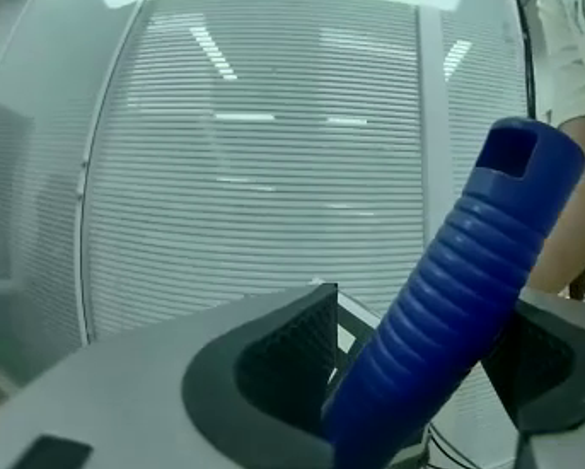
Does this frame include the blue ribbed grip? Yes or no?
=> Yes
